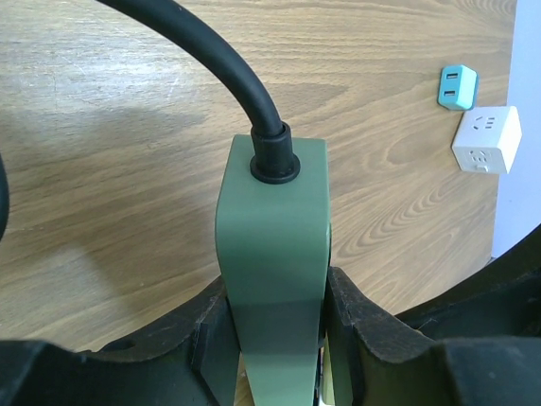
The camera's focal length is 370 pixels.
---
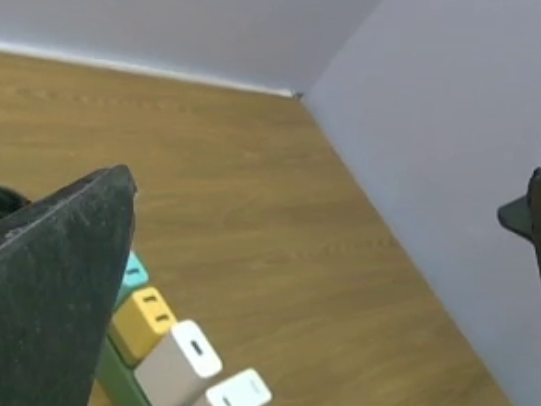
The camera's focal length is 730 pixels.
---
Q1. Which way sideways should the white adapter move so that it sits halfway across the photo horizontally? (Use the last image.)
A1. right

